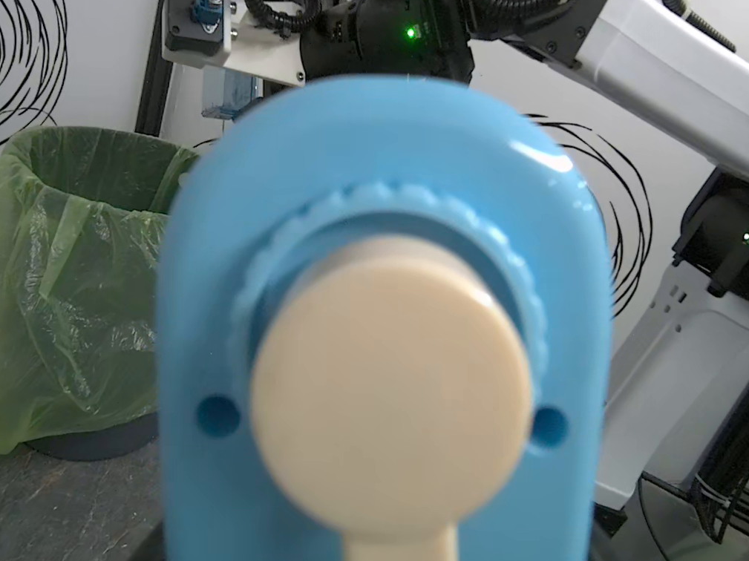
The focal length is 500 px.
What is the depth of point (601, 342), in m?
0.061
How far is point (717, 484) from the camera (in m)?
0.689
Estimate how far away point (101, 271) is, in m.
0.351
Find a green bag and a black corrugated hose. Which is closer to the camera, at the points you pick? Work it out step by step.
Green bag: at (55, 268), depth ≈ 34.2 cm
Black corrugated hose: at (534, 0), depth ≈ 27.8 cm
Compare the depths: 27.8 < 34.2
Closer: black corrugated hose
